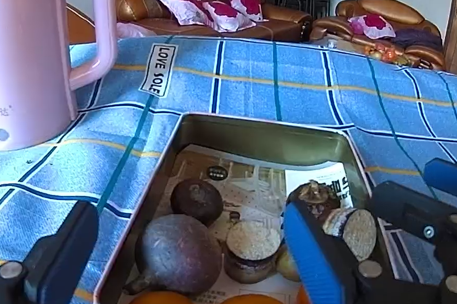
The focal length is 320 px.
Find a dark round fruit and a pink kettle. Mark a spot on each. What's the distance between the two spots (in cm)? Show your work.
Dark round fruit: pixel (194, 198), depth ~ 21.6 cm
Pink kettle: pixel (16, 80), depth ~ 27.7 cm
Difference in the image plane ~ 19.4 cm
Depth difference = 27.7 - 21.6 = 6.1 cm
Distance = sqrt(difference in the image plane**2 + depth difference**2) = sqrt(19.4**2 + 6.1**2) = 20.3 cm
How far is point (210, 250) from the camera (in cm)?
15.7
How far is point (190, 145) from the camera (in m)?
0.297
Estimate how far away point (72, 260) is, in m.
0.087
